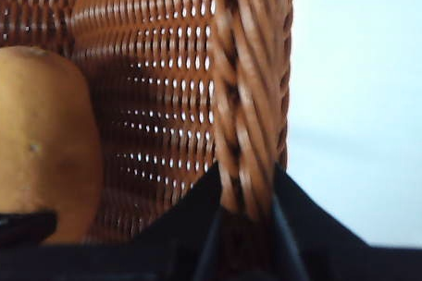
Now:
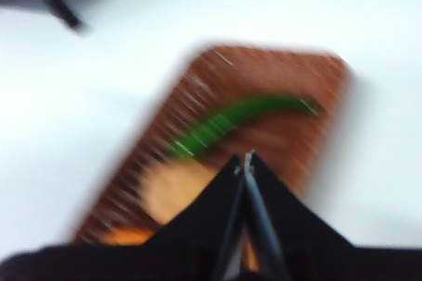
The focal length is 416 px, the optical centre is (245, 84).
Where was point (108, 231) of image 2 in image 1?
hidden
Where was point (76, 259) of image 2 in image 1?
on the gripper
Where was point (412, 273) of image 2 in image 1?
on the gripper
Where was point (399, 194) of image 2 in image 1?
out of view
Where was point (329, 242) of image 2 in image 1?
on the gripper
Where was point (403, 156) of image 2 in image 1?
out of view
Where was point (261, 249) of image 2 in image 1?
on the gripper
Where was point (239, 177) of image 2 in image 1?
on the gripper
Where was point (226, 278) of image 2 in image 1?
on the gripper
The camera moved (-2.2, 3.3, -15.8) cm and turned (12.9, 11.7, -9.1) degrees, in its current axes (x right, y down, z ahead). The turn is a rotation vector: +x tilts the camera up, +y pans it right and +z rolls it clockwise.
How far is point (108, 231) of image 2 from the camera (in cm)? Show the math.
Same point in image 1: hidden, so can't triangulate
Estimated depth ≈ 40.0 cm
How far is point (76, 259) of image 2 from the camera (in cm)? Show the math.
Same point in image 1: it moves with the camera, so can't triangulate
Estimated depth ≈ 5.5 cm
